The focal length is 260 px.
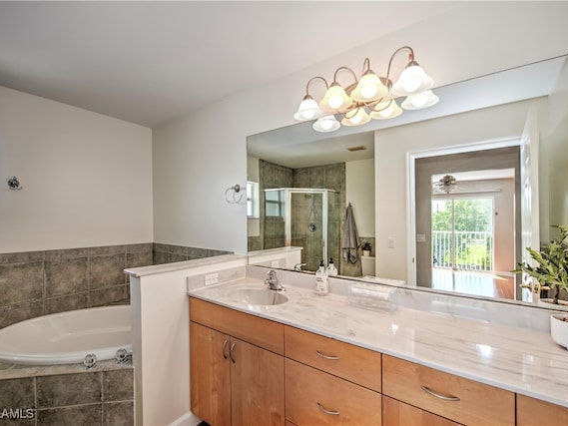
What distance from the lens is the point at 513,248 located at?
4.11 ft

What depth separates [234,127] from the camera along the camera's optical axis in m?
2.31

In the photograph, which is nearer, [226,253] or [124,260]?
[226,253]

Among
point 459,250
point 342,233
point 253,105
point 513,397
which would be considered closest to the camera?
point 513,397

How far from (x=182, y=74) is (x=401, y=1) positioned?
1.50 metres

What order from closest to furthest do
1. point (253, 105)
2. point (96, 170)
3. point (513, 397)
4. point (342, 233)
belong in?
point (513, 397) < point (342, 233) < point (253, 105) < point (96, 170)

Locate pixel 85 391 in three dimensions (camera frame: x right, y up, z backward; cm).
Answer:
(-113, -102, -150)

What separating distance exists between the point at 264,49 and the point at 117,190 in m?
2.19

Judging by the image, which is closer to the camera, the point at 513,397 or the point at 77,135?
the point at 513,397

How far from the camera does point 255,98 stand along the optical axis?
2.17 metres

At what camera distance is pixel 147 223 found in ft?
10.1

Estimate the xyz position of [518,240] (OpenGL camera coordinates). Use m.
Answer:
(1.11, -0.13, -1.24)

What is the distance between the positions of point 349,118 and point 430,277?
41.9 inches

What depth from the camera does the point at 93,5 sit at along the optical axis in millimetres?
1312

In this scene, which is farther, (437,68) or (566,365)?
(437,68)

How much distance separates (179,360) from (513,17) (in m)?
2.61

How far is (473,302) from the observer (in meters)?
1.27

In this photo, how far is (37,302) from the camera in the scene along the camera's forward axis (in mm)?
2281

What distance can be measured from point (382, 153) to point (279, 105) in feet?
2.94

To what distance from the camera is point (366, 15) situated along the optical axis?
138cm

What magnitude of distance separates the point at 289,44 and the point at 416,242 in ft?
4.62

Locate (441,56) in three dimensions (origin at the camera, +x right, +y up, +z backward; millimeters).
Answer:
(829, 824, -1383)

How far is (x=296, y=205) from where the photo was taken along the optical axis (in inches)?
82.3
